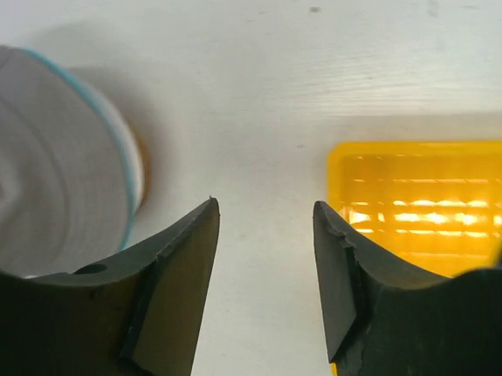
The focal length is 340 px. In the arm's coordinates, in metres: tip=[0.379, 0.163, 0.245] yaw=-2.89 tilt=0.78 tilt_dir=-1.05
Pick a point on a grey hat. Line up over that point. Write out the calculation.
Grey hat: at (71, 167)
Going straight down, the gripper lands at: (328, 158)
Error right in the picture ≈ -0.197 m
Error up in the picture ≈ 0.000 m
Picture right, in the arm's axes = (cos(yaw), sin(yaw)) = (cos(-2.89), sin(-2.89)) = (-0.969, -0.249)
Picture up, in the arm's axes = (-sin(yaw), cos(yaw)) = (0.249, -0.969)
Move = error right × picture right + error up × picture up = -0.197 × (-0.969, -0.249) + 0.000 × (0.249, -0.969) = (0.191, 0.049) m
New position = tip + move = (0.379, 0.163) + (0.191, 0.049) = (0.570, 0.212) m
Length of the move = √(0.191² + 0.049²) = 0.197 m
Lined up before the move (within 0.02 m)? 0.197 ≥ 0.02, so no
